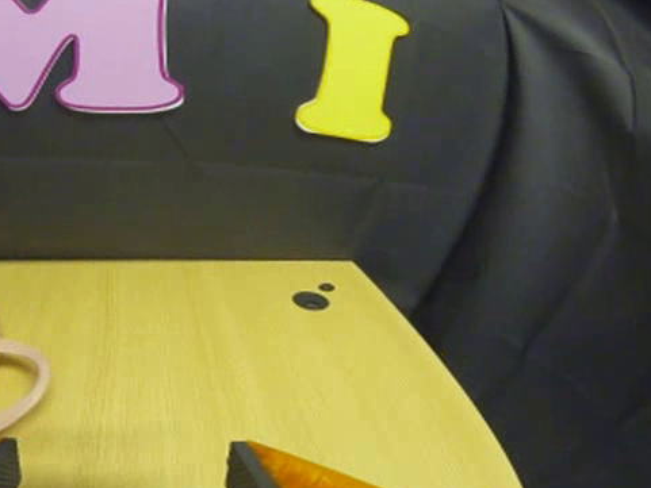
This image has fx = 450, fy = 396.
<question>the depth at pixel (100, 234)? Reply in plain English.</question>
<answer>I'd estimate 55.4 cm.</answer>
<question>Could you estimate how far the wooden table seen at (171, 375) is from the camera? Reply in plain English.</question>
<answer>Roughly 42.3 cm.</answer>
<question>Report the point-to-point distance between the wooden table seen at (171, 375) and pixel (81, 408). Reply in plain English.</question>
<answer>Best guess: 11.1 cm.</answer>
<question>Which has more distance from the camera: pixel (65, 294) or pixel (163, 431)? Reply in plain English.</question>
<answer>Pixel (65, 294) sits farther back.</answer>
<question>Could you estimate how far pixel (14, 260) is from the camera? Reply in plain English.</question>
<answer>I'd say 50.8 cm.</answer>
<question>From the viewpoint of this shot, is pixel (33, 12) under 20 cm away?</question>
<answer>No</answer>
